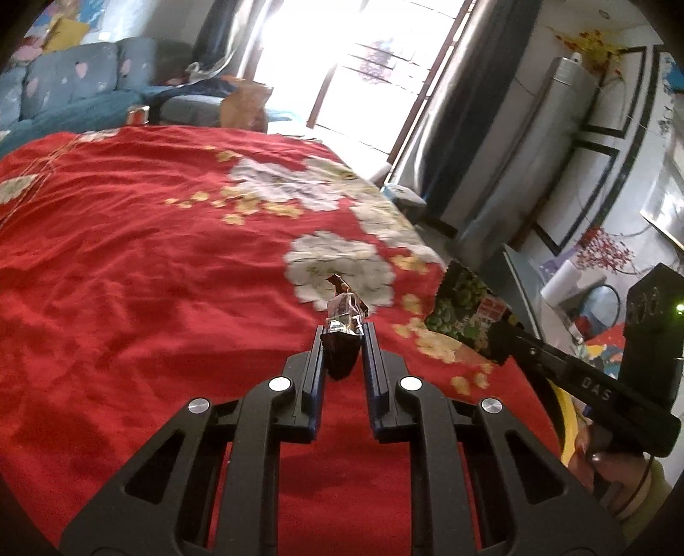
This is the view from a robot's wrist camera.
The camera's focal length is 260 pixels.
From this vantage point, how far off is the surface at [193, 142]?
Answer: 34.6 centimeters.
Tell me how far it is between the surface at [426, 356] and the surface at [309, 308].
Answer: 10.5 centimeters.
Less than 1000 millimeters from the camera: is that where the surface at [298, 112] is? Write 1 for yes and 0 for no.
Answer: 0
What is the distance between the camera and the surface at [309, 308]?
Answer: 20.1 centimeters.
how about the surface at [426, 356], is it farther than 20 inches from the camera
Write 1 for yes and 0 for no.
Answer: 0
